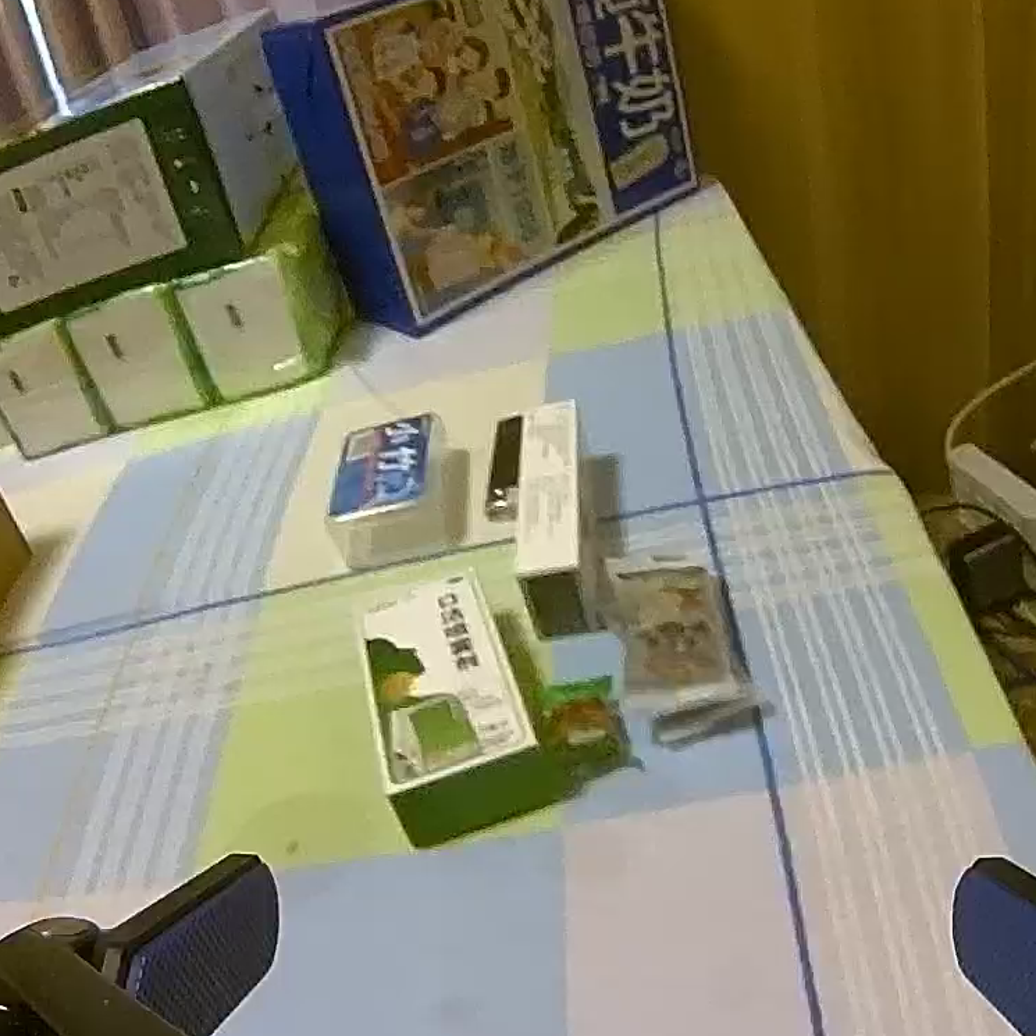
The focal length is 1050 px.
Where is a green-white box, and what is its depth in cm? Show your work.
Pixel: (460, 755)
Edge pixels: (374, 743), (516, 679)
Span in the image = √((516 − 374)² + (743 − 679)²) = 156 px
Real span ≈ 5.8 cm
Depth = focal length × real span ÷ span in the image = 1050 × 5.8 ÷ 156 = 39.0 cm
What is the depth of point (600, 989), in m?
0.318
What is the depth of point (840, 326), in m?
0.942
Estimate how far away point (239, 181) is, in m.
0.611
